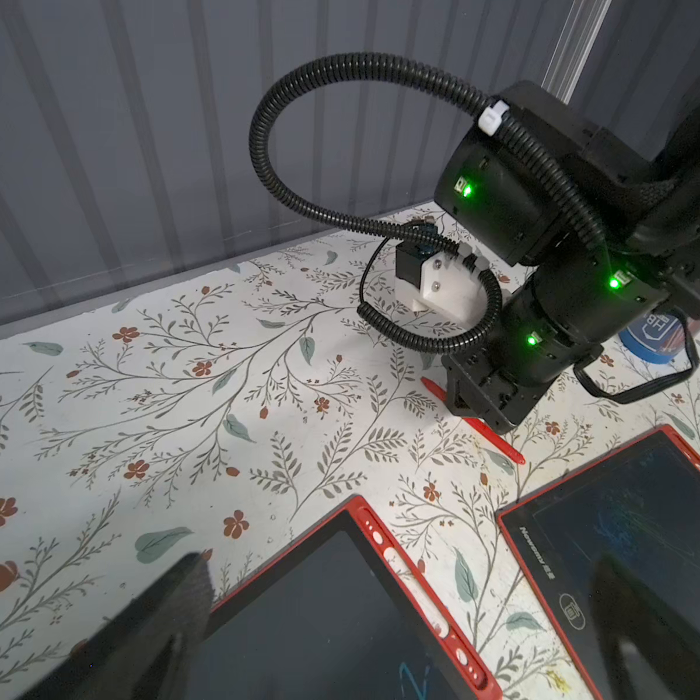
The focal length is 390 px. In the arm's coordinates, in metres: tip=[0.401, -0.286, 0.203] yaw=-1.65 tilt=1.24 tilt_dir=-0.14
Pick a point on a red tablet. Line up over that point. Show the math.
Red tablet: pixel (336, 623)
Where the gripper would land: (347, 674)
Offset right in the image ≈ -0.009 m
Offset up in the image ≈ 0.022 m
Image right, in the arm's axes = (cos(yaw), sin(yaw)) = (cos(-1.65), sin(-1.65)) = (-0.079, -0.997)
Image up, in the arm's axes = (-sin(yaw), cos(yaw)) = (0.997, -0.079)
Move = offset right × image right + offset up × image up = -0.009 × (-0.079, -0.997) + 0.022 × (0.997, -0.079) = (0.023, 0.007) m
Goal = tip + move = (0.401, -0.286) + (0.023, 0.007) = (0.424, -0.279) m
Length of the move = √(0.023² + 0.007²) = 0.024 m
Lined up already (within 0.02 m)? 0.024 ≥ 0.02, so no
